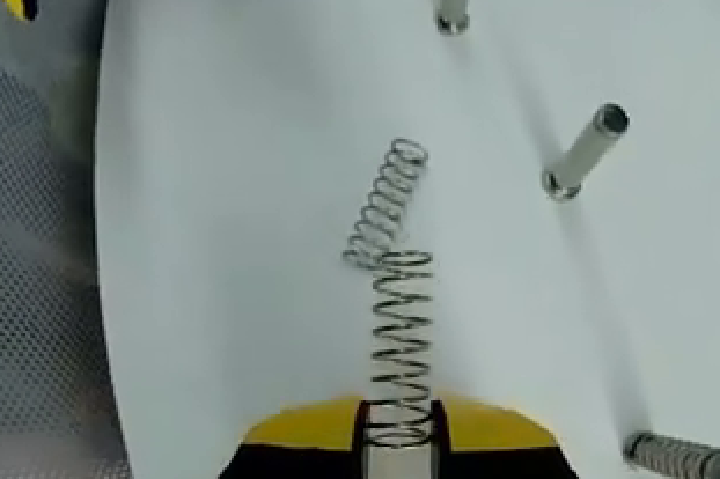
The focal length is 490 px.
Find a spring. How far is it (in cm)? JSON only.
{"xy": [380, 218], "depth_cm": 19.7}
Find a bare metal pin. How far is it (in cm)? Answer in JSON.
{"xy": [452, 17], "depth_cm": 22.1}
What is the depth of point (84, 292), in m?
0.20
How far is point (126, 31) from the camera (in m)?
0.24
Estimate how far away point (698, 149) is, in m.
0.20
